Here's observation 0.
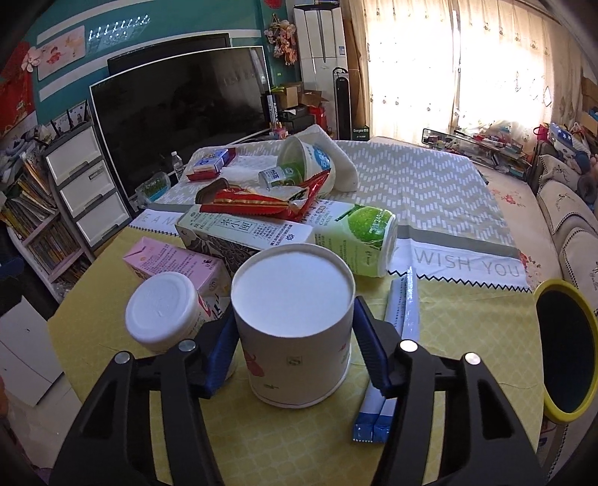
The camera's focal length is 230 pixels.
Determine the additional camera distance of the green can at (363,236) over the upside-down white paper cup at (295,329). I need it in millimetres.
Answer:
82 millimeters
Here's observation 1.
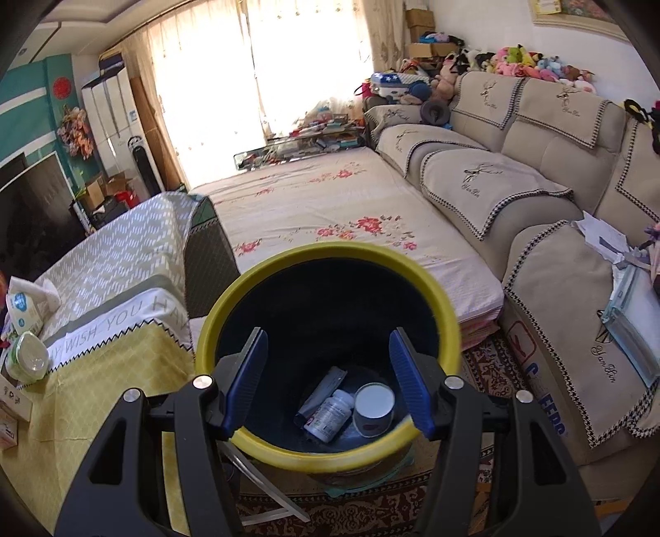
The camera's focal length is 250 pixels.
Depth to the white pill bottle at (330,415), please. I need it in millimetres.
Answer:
331 millimeters
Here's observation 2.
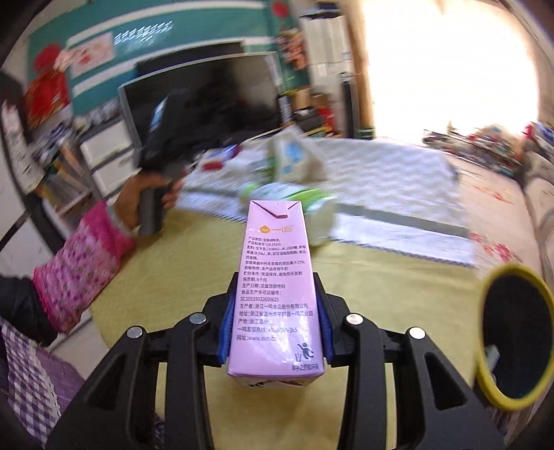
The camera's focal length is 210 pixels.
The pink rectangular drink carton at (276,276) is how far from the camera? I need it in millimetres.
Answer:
100 millimeters
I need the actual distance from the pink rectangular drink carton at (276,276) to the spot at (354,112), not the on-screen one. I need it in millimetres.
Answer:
2515 millimeters
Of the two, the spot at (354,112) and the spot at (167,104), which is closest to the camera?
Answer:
The spot at (167,104)
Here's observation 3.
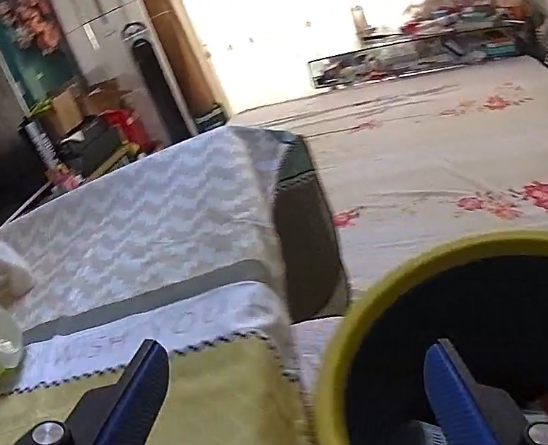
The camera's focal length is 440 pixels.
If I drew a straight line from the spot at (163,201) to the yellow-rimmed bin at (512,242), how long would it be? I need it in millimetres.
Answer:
318 millimeters
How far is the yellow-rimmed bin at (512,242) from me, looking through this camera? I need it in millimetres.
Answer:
276 millimeters
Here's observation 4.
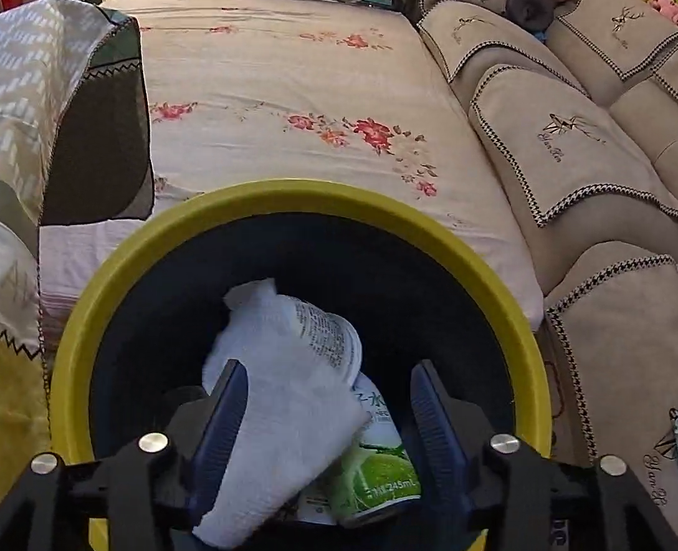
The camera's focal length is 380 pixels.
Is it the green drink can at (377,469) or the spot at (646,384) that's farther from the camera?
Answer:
The spot at (646,384)
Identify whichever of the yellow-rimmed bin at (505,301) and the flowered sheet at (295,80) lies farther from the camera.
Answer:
The flowered sheet
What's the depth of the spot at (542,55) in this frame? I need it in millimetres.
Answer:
1160 millimeters
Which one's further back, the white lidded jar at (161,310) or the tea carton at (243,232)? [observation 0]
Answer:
The tea carton
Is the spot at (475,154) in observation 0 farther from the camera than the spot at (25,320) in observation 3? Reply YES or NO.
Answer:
YES
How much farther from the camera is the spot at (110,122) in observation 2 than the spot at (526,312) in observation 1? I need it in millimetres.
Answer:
290 millimeters
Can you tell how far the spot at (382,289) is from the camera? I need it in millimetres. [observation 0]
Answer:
186 millimeters
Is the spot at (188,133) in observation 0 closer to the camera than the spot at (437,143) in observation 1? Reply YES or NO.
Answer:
NO
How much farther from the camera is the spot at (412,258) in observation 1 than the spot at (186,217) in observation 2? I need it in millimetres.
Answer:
602 millimeters
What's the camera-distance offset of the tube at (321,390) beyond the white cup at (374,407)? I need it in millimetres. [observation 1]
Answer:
83 millimeters
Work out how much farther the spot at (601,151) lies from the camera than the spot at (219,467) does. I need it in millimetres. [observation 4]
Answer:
661 millimeters
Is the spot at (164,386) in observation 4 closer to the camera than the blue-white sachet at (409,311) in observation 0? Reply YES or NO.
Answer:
NO
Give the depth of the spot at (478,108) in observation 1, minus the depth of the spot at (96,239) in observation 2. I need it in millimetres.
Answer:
998 millimeters
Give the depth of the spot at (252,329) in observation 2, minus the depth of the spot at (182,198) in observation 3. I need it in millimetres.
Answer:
-333 millimeters
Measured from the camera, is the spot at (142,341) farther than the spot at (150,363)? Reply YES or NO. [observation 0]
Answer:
YES
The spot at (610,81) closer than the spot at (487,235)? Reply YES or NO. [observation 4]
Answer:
NO
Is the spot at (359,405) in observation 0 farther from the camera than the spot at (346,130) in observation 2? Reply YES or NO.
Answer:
NO
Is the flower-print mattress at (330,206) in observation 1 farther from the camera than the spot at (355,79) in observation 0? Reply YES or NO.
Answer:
NO
